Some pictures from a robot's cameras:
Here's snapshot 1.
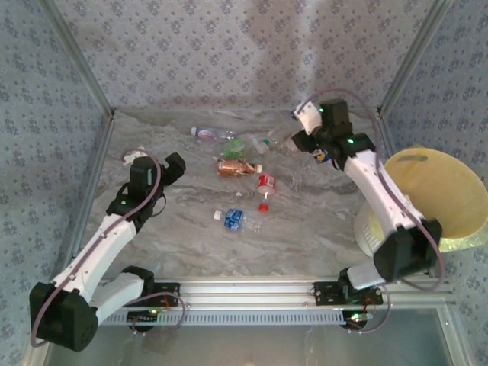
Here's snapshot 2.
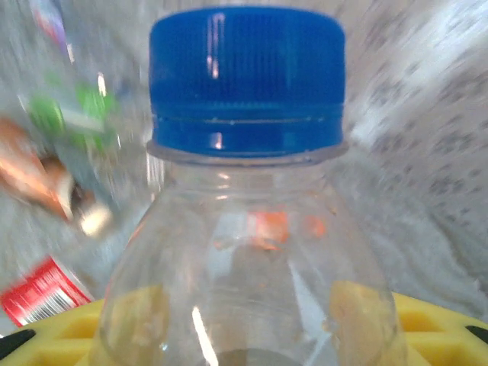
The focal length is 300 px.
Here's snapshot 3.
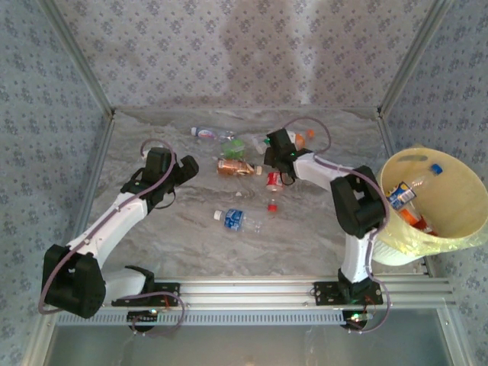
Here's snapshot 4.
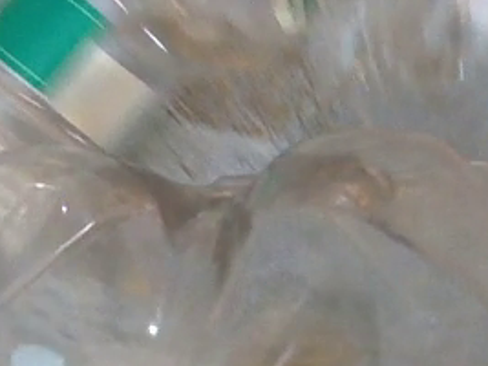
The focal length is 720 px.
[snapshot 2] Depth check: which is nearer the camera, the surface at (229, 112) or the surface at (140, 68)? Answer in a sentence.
That's the surface at (229, 112).
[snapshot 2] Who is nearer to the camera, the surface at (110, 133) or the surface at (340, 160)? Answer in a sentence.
The surface at (110, 133) is closer.
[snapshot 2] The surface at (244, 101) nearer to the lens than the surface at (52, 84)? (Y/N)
Y
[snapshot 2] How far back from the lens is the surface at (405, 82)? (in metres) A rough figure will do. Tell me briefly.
Somewhere near 0.38 metres.
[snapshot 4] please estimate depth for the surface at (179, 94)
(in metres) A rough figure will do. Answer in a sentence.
The surface at (179, 94) sits about 0.18 metres away.
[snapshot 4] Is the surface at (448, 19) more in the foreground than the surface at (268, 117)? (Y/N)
Y
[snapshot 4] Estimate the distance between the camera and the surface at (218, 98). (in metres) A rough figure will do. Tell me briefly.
Close to 0.18 metres.
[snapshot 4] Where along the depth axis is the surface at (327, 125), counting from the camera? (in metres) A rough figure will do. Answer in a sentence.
Its depth is about 0.17 metres.
